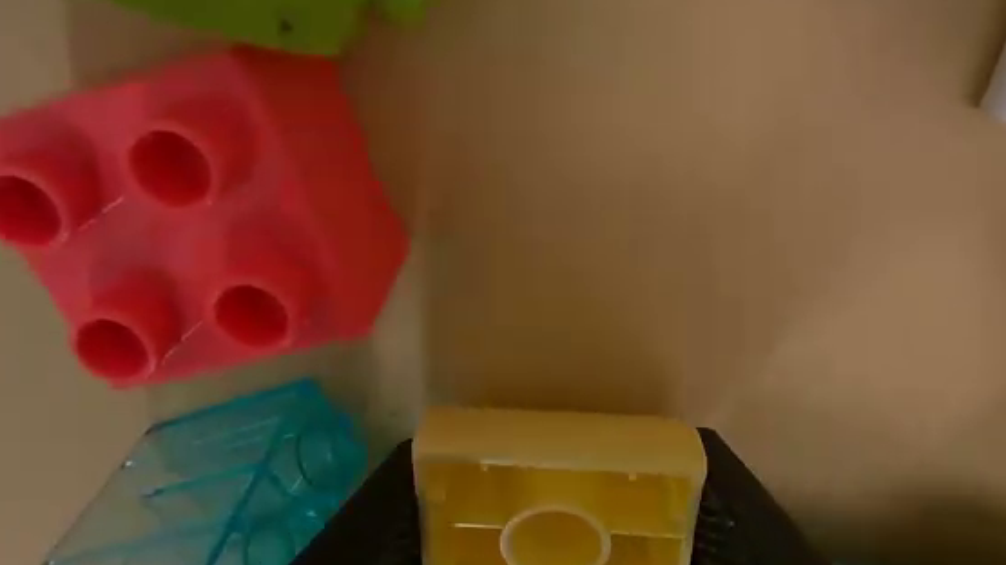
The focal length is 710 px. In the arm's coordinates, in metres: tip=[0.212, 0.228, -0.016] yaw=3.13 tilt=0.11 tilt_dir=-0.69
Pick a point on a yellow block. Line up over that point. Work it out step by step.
Yellow block: at (557, 544)
Going straight down, the gripper lands at: (561, 473)
Error right in the picture ≈ 0.001 m
Error up in the picture ≈ -0.001 m
Picture right, in the arm's axes = (cos(yaw), sin(yaw)) = (cos(3.13), sin(3.13)) = (-1.000, 0.012)
Picture up, in the arm's axes = (-sin(yaw), cos(yaw)) = (-0.012, -1.000)
Move = error right × picture right + error up × picture up = 0.001 × (-1.000, 0.012) + (-0.001) × (-0.012, -1.000) = (-0.001, 0.001) m
Target = tip + move = (0.212, 0.228) + (-0.001, 0.001) = (0.211, 0.229) m
Length of the move = √((-0.001)² + 0.001²) = 0.001 m
Lined up already (within 0.02 m)? 0.001 < 0.02, so yes
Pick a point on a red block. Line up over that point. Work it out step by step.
Red block: at (207, 210)
Going straight down, the gripper lands at: (561, 473)
Error right in the picture ≈ -0.032 m
Error up in the picture ≈ 0.042 m
Picture right, in the arm's axes = (cos(yaw), sin(yaw)) = (cos(3.13), sin(3.13)) = (-1.000, 0.012)
Picture up, in the arm's axes = (-sin(yaw), cos(yaw)) = (-0.012, -1.000)
Move = error right × picture right + error up × picture up = -0.032 × (-1.000, 0.012) + 0.042 × (-0.012, -1.000) = (0.031, -0.042) m
Target = tip + move = (0.212, 0.228) + (0.031, -0.042) = (0.243, 0.186) m
Length of the move = √(0.031² + (-0.042)²) = 0.052 m
Lined up already (within 0.02 m)? 0.052 ≥ 0.02, so no
